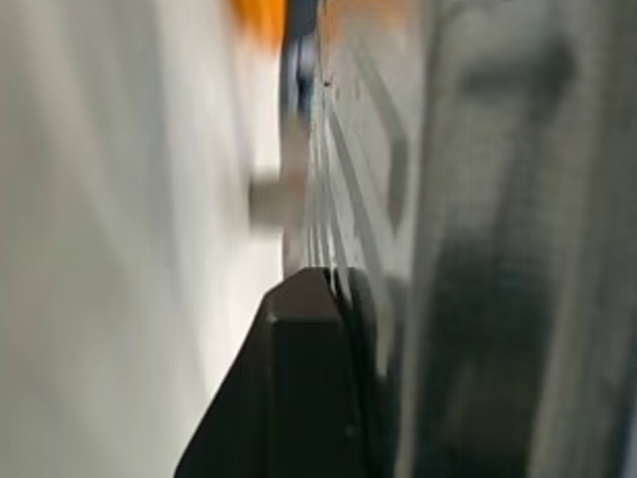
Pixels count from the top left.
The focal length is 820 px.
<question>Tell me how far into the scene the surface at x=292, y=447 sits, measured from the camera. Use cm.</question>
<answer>I'd estimate 6.4 cm.</answer>
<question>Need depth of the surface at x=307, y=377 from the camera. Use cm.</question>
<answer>Around 6.9 cm.</answer>
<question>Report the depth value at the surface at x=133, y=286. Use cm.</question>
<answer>I'd estimate 26.7 cm.</answer>
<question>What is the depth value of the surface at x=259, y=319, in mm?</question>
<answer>Depth: 75 mm.</answer>
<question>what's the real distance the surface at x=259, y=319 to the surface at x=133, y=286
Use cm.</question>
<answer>Close to 19.9 cm.</answer>
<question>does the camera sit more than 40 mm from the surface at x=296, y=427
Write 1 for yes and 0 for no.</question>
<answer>1</answer>
